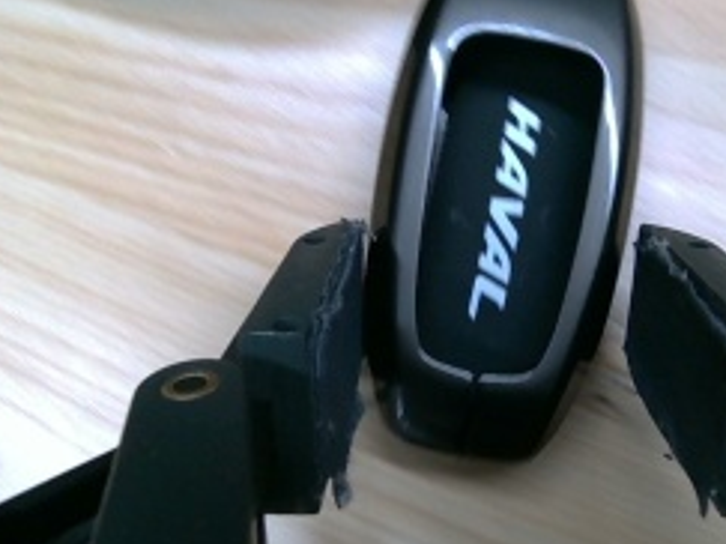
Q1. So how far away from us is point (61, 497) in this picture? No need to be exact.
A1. Depth: 3 inches.

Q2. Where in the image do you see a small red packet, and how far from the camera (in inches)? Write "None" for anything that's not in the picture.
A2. None

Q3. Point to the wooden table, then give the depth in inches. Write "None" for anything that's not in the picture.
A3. (37, 192), 5 inches

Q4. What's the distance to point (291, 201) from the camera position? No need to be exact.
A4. That's 5 inches.

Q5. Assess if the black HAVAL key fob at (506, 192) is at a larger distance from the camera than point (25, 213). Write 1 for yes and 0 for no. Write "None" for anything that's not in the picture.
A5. 0

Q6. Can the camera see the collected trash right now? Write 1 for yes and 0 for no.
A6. 0

